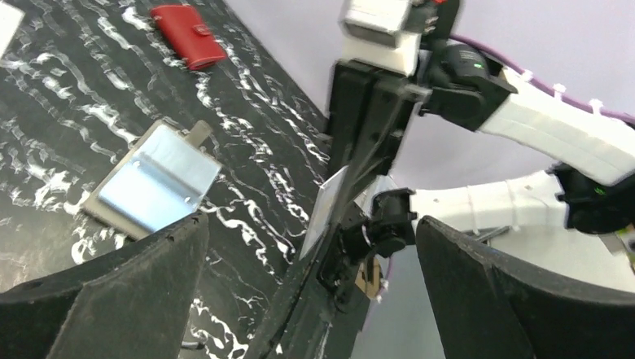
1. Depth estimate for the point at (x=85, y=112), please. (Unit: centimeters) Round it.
40
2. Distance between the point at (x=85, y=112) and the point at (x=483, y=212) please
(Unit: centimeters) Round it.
51
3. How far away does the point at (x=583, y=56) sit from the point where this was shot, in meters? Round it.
0.59
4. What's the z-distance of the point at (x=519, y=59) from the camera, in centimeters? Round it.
62
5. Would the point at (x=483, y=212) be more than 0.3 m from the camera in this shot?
yes
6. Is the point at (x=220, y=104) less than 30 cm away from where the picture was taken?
no
